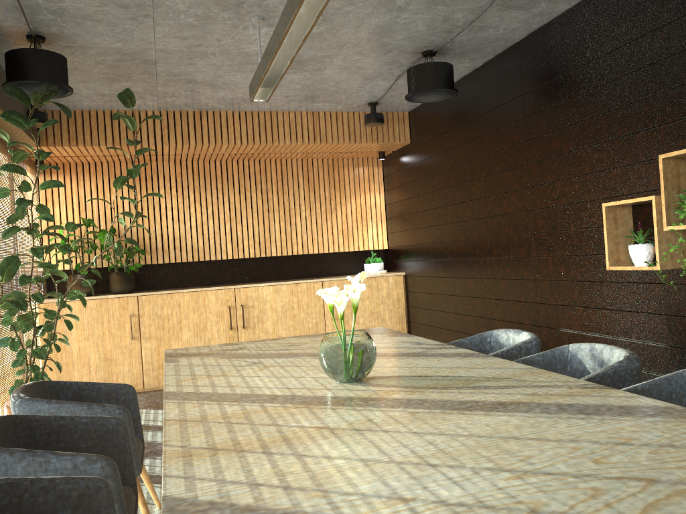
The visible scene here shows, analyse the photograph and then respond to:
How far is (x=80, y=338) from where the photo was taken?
7425 millimetres

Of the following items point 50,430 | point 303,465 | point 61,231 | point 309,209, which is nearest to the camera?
point 303,465

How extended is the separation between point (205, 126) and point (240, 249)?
77.3 inches

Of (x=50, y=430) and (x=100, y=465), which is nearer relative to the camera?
(x=100, y=465)

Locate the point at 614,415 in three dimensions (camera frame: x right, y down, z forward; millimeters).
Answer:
(960, 562, 2100)

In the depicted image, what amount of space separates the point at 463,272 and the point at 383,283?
1819mm

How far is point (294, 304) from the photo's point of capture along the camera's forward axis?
8205 mm

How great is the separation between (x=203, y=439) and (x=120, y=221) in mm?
3997

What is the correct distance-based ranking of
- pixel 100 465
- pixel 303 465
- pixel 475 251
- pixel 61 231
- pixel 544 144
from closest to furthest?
pixel 303 465, pixel 100 465, pixel 544 144, pixel 475 251, pixel 61 231

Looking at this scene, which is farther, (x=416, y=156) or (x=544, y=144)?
(x=416, y=156)

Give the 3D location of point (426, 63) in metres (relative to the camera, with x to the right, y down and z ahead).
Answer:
(0.78, -1.82, 5.58)

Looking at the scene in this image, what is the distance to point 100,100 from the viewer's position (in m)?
6.67

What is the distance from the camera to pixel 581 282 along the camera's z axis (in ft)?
16.4

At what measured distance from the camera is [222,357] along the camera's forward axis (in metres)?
4.03

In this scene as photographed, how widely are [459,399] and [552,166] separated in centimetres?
342

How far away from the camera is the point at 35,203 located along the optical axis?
7.61 metres

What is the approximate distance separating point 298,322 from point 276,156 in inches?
94.2

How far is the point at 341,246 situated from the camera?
29.7 feet

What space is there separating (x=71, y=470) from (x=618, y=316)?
3.96 metres

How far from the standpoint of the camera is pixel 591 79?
474 cm

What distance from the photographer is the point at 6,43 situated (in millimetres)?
4889

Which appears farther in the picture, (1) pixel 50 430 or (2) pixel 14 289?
(2) pixel 14 289

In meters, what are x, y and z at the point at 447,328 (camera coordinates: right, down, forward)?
(1.31, 0.91, 7.48)
